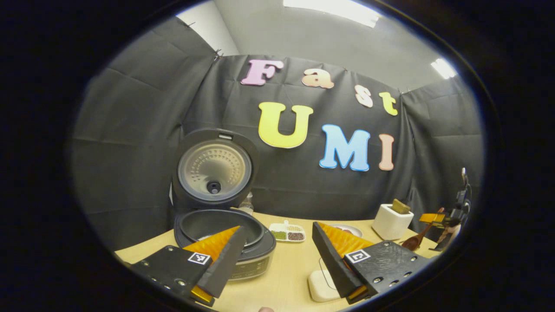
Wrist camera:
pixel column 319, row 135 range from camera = 0.881 m
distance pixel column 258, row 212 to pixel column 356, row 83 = 1.367 m
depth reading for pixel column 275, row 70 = 0.924 m
